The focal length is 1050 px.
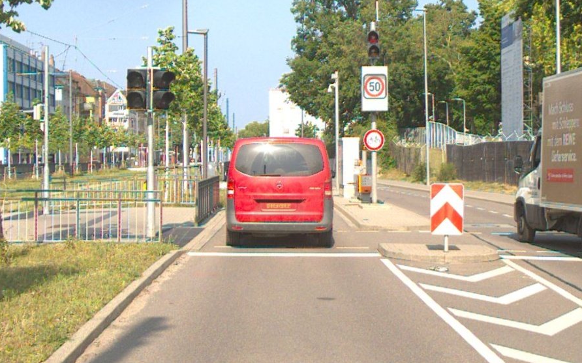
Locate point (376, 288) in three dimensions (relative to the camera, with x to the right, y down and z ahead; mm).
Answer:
(1027, 1223, 12669)

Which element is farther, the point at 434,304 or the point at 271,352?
the point at 434,304

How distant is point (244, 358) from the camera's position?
8.10m

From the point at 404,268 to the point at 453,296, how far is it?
321cm

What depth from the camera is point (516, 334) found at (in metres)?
9.30

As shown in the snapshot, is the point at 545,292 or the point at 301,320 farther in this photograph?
the point at 545,292

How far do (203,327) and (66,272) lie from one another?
3.97 meters

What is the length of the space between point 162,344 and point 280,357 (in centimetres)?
108

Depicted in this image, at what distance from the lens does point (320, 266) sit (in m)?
15.3

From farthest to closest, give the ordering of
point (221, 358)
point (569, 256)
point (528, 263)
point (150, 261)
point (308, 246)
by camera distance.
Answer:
point (308, 246), point (569, 256), point (528, 263), point (150, 261), point (221, 358)

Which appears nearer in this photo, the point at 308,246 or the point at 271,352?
the point at 271,352

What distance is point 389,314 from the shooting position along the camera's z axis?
34.3ft

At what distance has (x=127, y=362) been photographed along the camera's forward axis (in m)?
7.90

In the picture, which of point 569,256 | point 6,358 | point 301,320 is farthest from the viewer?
point 569,256

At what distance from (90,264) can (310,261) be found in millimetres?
3467

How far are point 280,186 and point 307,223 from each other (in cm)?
74

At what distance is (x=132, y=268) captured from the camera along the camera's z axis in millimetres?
13722

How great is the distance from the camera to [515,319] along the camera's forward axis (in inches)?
403

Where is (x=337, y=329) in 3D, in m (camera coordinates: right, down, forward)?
(0.42, 1.27, 9.55)

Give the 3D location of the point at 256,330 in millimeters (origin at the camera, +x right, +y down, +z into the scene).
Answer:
(-306, 1263, 9423)

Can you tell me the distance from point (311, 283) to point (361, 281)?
707 millimetres

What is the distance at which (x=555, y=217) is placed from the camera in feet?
62.8

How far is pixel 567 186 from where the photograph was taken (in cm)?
1765
